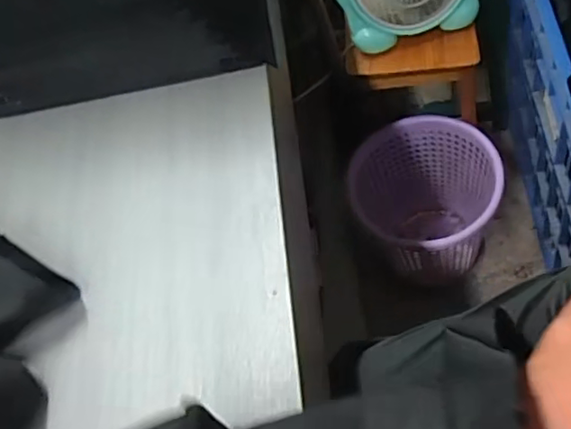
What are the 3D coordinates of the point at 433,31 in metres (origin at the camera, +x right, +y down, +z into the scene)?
(0.249, -0.304, 0.970)

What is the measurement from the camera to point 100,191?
1.890 feet

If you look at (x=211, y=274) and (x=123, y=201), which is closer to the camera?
(x=211, y=274)

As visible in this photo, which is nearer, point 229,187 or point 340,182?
point 229,187

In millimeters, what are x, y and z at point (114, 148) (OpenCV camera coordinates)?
(-145, -58, 599)

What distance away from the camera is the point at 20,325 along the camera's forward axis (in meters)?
0.508

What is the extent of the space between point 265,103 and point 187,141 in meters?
0.079

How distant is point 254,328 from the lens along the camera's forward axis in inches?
18.34

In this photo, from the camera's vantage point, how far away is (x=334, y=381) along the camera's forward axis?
21.69 inches

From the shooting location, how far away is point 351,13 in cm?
94.2

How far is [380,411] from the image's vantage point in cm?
37.1

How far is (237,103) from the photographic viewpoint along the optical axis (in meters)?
0.593

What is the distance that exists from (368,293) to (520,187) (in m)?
0.424

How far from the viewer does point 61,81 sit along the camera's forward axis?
0.612 metres

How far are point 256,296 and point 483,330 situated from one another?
20.0 centimetres

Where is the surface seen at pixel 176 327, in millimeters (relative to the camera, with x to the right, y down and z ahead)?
(-78, 88, 490)

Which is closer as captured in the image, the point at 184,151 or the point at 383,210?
the point at 184,151

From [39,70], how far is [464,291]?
0.830 metres

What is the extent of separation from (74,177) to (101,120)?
6.4 centimetres

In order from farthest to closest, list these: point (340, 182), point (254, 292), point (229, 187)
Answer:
point (340, 182), point (229, 187), point (254, 292)

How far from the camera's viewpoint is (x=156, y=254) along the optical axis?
526 millimetres

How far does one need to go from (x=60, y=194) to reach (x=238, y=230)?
0.549 ft

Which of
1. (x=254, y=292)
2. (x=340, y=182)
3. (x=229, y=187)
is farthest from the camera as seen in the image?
(x=340, y=182)
